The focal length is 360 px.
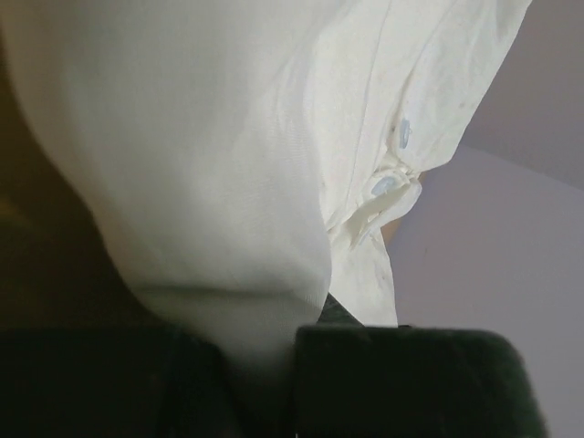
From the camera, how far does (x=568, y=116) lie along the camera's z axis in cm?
57.4

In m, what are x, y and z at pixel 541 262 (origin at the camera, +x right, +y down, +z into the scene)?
(0.464, 0.072, 0.663)

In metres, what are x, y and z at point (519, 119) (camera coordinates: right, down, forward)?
(0.403, -0.188, 0.632)

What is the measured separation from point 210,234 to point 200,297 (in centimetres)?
1.3

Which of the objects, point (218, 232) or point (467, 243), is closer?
point (218, 232)

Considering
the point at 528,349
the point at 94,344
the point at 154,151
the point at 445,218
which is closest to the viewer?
the point at 94,344

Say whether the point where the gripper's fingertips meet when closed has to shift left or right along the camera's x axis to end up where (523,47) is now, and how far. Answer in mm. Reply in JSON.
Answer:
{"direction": "right", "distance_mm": 342}

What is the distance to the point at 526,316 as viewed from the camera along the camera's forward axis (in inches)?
25.06

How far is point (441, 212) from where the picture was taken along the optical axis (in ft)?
2.40

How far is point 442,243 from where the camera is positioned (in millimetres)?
708

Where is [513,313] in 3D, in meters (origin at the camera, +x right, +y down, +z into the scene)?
(0.397, 0.162, 0.642)

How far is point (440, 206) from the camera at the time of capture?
735 mm

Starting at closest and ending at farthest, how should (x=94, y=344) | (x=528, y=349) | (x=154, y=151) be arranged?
(x=94, y=344) → (x=154, y=151) → (x=528, y=349)

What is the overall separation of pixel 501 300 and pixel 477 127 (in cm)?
33.9

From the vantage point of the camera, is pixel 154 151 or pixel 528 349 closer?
pixel 154 151

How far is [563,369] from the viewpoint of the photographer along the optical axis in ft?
1.97

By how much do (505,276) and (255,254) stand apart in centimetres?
72.5

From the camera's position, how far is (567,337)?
614 millimetres

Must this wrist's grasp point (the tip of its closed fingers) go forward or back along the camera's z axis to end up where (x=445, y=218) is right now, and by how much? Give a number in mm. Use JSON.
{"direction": "forward", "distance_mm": 575}

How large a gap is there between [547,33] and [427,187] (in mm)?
333

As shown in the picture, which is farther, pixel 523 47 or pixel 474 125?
pixel 474 125

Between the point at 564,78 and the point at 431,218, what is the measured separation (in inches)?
12.34

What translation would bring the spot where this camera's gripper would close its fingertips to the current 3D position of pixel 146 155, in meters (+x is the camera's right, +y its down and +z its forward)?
(-0.019, -0.028, -0.090)

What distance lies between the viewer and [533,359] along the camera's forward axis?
61.2 centimetres

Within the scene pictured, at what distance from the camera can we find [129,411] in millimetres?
30

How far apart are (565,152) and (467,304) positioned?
32.7 cm

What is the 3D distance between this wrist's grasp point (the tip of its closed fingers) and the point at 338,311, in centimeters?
6.5
